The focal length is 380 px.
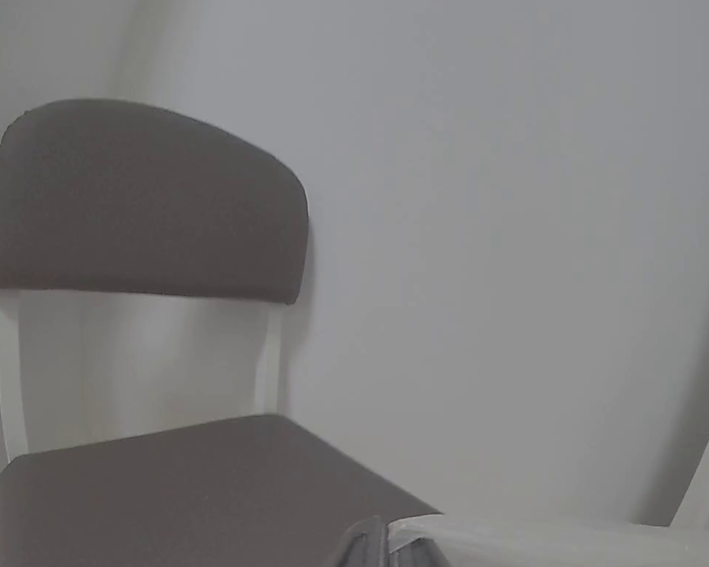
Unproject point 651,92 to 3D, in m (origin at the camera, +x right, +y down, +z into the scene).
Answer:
(0.568, -0.395, 0.583)

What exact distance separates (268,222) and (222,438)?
278 millimetres

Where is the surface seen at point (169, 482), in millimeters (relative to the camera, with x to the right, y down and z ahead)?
(-184, 188, 320)

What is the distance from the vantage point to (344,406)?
0.61 meters

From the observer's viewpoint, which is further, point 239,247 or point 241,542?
point 239,247

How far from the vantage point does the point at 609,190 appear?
23.63 inches

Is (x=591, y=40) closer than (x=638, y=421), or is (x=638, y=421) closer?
(x=591, y=40)

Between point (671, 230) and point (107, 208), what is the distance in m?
0.92

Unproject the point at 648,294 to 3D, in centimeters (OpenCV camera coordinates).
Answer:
(58.3, 0.8, 63.1)

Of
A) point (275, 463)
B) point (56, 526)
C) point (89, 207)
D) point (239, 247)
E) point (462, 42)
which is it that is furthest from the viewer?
point (462, 42)

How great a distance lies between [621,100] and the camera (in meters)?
0.58

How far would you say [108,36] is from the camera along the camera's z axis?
1.534ft

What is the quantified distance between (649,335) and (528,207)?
392 millimetres

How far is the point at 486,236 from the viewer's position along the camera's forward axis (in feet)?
1.96

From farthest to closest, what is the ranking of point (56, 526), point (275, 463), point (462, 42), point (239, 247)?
point (462, 42)
point (239, 247)
point (275, 463)
point (56, 526)

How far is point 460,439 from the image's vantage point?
638 millimetres

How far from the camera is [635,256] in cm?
61.9

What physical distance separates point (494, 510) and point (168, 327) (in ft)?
2.28

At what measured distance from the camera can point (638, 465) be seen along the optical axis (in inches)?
26.92

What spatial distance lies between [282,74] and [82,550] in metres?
0.62

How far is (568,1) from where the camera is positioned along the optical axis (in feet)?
1.82

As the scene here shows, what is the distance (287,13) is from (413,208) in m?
0.37

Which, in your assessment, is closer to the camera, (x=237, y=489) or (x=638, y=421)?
(x=237, y=489)
